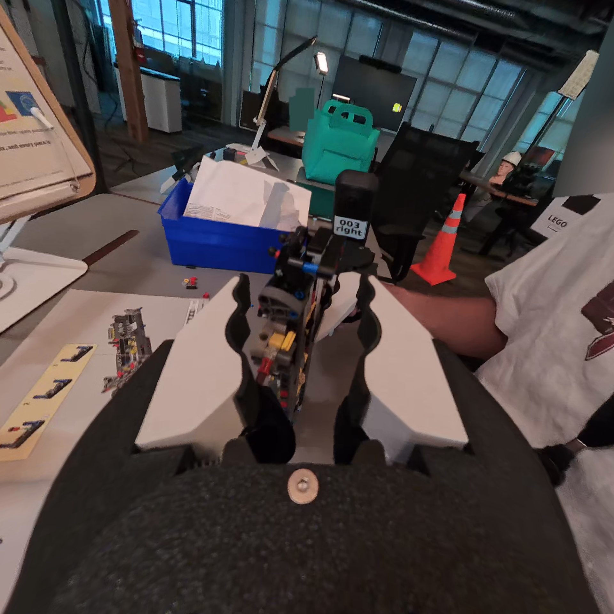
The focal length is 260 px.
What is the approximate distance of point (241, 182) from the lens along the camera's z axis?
570mm

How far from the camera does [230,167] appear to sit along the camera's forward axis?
1.877ft

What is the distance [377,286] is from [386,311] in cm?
2.0

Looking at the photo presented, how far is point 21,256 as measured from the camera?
407mm

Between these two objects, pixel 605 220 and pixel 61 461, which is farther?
pixel 605 220

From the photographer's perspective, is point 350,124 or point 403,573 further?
point 350,124

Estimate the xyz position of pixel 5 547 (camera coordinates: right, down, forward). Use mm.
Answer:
(-202, 162, 173)

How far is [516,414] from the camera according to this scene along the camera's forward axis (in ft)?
1.02

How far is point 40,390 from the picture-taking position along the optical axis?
0.27 meters

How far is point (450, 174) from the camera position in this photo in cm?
107.7

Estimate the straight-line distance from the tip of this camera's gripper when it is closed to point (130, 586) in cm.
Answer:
13.0

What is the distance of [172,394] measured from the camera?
72 mm

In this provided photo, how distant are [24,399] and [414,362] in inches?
14.45

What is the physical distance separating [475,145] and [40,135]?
1286 mm

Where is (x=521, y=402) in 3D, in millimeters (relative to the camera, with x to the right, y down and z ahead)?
(259, 116, 311)

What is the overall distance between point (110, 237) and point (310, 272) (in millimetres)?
560

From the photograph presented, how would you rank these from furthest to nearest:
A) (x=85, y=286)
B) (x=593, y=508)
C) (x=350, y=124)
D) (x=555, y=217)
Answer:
1. (x=350, y=124)
2. (x=555, y=217)
3. (x=85, y=286)
4. (x=593, y=508)

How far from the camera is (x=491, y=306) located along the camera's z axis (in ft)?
1.33

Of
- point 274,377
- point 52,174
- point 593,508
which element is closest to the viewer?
point 274,377

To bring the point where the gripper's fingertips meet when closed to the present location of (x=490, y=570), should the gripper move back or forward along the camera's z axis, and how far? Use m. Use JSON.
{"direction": "back", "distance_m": 0.112}

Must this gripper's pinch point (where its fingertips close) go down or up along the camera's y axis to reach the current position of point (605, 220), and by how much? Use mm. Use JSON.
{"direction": "up", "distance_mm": 86}

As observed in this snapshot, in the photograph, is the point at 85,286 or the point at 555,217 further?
the point at 555,217

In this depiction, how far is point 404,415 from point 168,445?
0.190 ft

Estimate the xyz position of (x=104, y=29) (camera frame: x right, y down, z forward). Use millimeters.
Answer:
(-3327, -4558, 4237)

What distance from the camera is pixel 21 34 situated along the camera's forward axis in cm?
316.0

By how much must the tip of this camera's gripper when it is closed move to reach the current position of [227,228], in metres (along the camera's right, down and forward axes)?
(-0.137, -0.122, 0.294)

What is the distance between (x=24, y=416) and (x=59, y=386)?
35 mm
